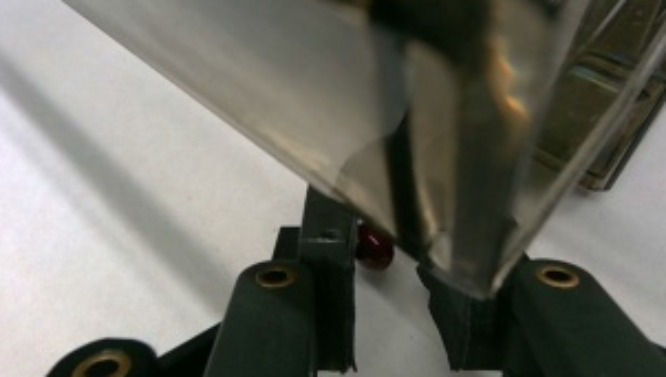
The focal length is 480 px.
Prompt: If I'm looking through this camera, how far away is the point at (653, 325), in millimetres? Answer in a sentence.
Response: The distance from the camera to the point at (653, 325) is 98 millimetres.

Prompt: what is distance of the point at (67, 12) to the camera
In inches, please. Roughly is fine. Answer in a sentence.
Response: From the lens, the point at (67, 12) is about 8 inches away.

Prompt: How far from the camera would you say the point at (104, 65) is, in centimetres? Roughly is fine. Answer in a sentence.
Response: The distance from the camera to the point at (104, 65) is 17 centimetres.

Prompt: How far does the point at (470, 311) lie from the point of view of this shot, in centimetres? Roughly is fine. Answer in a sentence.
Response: The point at (470, 311) sits 7 centimetres from the camera.

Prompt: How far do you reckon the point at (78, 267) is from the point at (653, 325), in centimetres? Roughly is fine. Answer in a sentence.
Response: As the crow flies, the point at (78, 267) to the point at (653, 325) is 14 centimetres.

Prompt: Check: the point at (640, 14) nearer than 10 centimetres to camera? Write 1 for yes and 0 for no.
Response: 1

